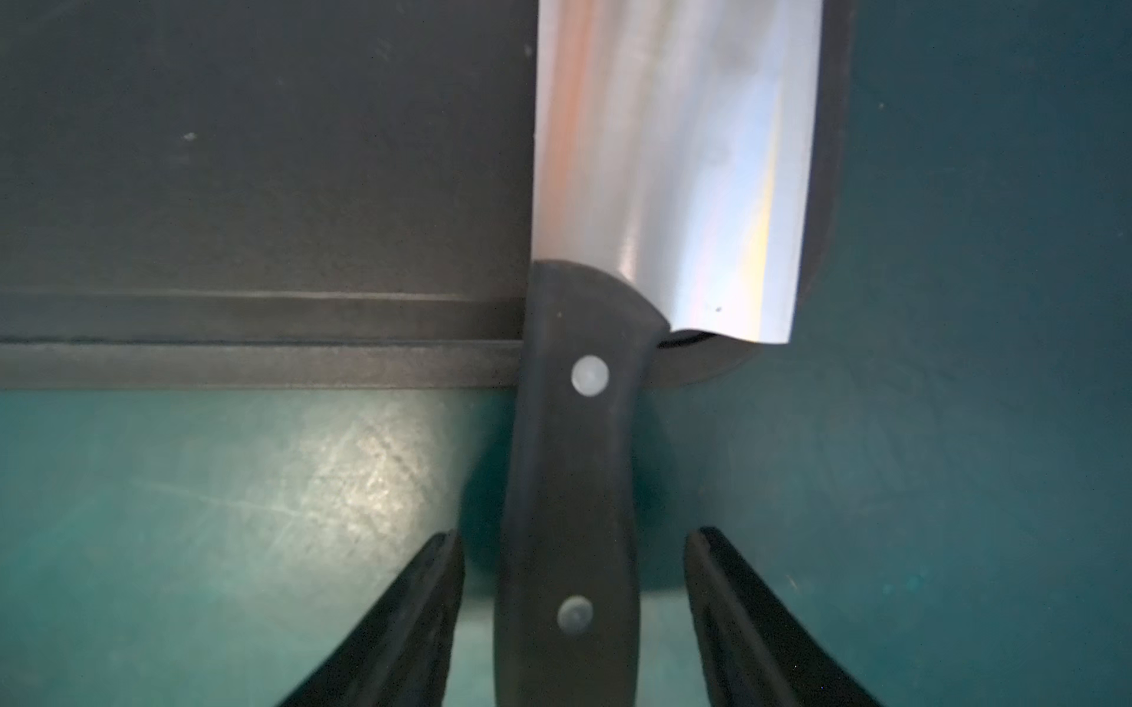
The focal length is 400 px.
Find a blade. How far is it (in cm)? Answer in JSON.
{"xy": [678, 86], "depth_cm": 7.9}
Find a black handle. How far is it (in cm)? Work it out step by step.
Location: (568, 597)
Opposite edges: (508, 482), (632, 493)
Span in the image = sqrt((632 - 508)^2 + (493 - 482)^2) = 124 px
Real span ≈ 2.6 cm
Distance from the camera = focal length * real span / span in the image = 400 * 2.6 / 124 = 8.4 cm
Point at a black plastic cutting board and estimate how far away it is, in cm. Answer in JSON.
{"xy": [265, 168], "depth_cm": 8.9}
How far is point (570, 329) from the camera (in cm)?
8.2
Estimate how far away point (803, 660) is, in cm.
6.0
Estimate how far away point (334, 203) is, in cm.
9.1
